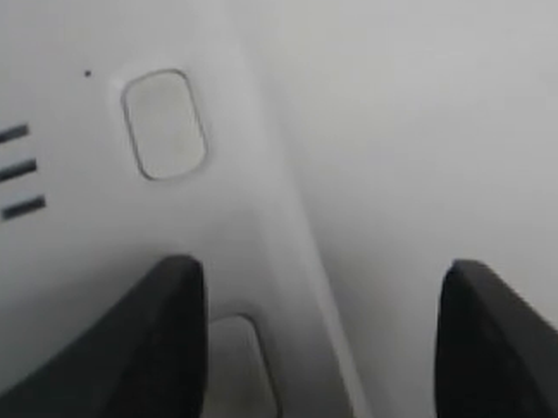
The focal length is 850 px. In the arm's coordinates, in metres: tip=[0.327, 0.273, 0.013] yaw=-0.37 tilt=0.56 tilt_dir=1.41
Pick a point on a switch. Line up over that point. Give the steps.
Switch: pixel (240, 381)
Spot straight below the gripper: (321, 367)
Offset right in the image ≈ -0.011 m
Offset up in the image ≈ -0.001 m
Image right, in the arm's axes = (cos(yaw), sin(yaw)) = (cos(-0.37), sin(-0.37)) = (0.932, -0.362)
Image up, in the arm's axes = (-sin(yaw), cos(yaw)) = (0.362, 0.932)
Move = offset right · image right + offset up · image up = -0.011 · (0.932, -0.362) + (-0.001) · (0.362, 0.932) = (-0.011, 0.003) m
Target = tip + move = (0.327, 0.273) + (-0.011, 0.003) = (0.316, 0.276) m
Length of the move = √((-0.011)² + 0.003²) = 0.011 m
Lined up before the move (within 0.02 m)? 0.011 < 0.02, so yes
